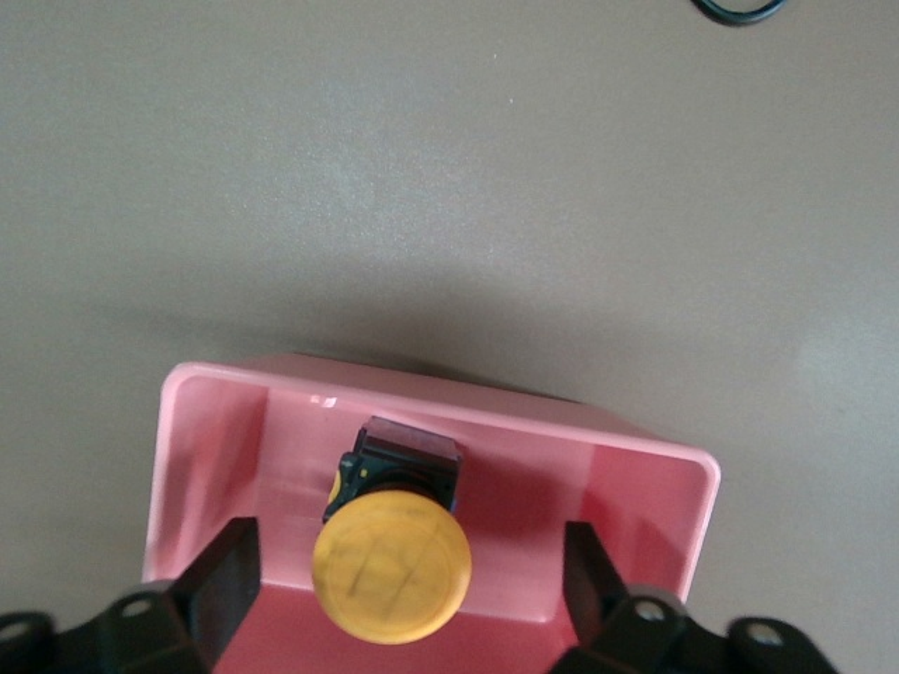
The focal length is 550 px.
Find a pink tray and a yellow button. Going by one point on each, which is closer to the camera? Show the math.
Pink tray: at (257, 431), depth ≈ 19.5 cm
Yellow button: at (391, 555), depth ≈ 12.5 cm
Compare the depths: 12.5 < 19.5
Closer: yellow button
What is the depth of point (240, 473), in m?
0.185
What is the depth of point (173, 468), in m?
0.134
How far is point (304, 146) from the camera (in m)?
0.191
